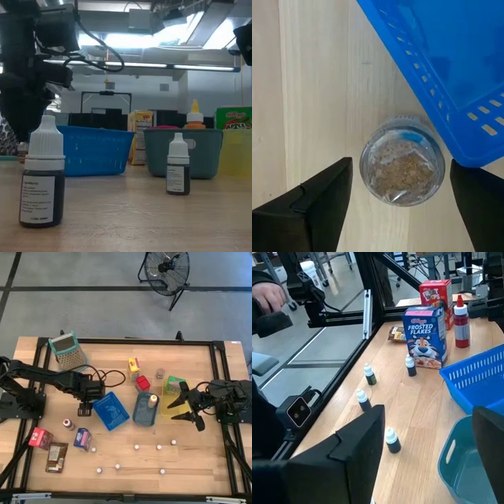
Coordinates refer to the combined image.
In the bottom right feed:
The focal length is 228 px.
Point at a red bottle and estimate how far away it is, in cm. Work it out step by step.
Pixel: (461, 325)
Opposite edges: (459, 295), (463, 347)
Apparent size = √((463 - 459)² + (347 - 295)²) = 52 px
Actual size ≈ 11.5 cm
Depth = focal length · actual size / apparent size = 228 · 11.5 / 52 = 50.4 cm
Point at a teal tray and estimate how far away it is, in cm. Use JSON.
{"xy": [468, 468], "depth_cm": 29.8}
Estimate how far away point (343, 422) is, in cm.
41.6
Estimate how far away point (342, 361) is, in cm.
226.1
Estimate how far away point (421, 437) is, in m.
0.357
